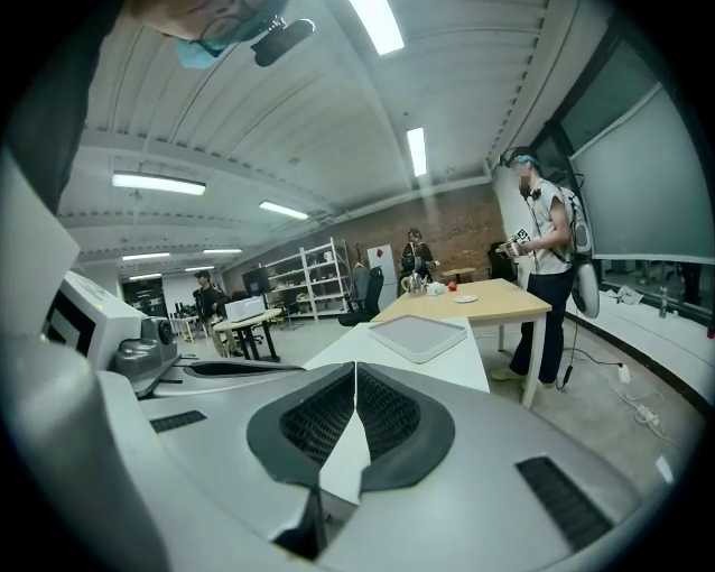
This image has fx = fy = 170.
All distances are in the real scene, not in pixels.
Prompt: Any idea how far the spot at column 509, row 271 is from the spot at column 388, row 334?
Response: about 3.66 m

Prompt: Between the spot at column 388, row 334 and the spot at column 207, row 201, what's closest to the camera?
Response: the spot at column 388, row 334

Prompt: Looking at this photo, what's the depth of the spot at column 221, row 200?
Response: about 2.43 m

Prompt: Is the spot at column 421, row 358 nearer than 1 m to the camera or not? (yes/no)
Response: yes

Prompt: Could you tell me how far apart the spot at column 221, row 200 and the spot at column 207, row 201 really are?
Response: about 0.25 m

Prompt: So which is further, the spot at column 509, row 271 or the spot at column 294, row 168?
Response: the spot at column 509, row 271

Prompt: Tell me the distance between the camera and the spot at column 368, row 276.
Response: about 3.82 m

